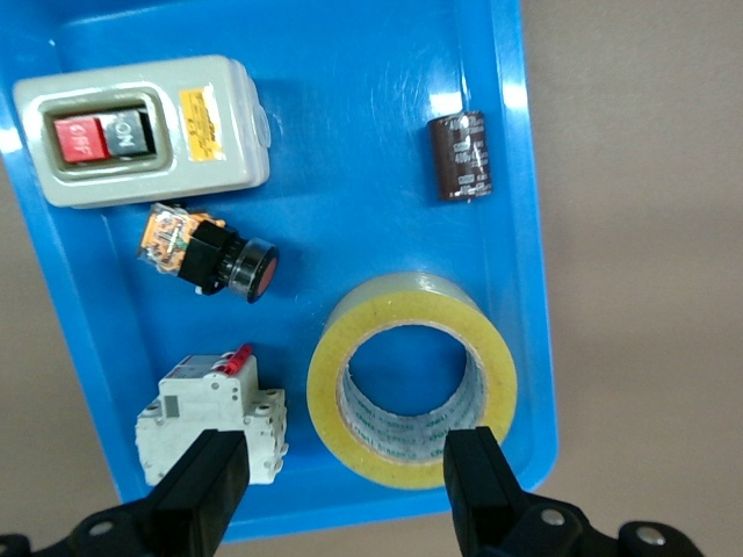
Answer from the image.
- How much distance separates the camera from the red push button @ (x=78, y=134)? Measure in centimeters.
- 19.7 centimeters.
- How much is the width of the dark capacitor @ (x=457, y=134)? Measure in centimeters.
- 2.8 centimeters.
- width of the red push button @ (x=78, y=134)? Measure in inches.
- 0.8 inches.
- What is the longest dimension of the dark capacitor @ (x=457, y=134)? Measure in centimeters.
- 4.3 centimeters.
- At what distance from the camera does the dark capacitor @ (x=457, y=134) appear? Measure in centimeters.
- 22.5 centimeters.
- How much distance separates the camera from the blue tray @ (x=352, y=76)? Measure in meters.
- 0.242 meters.
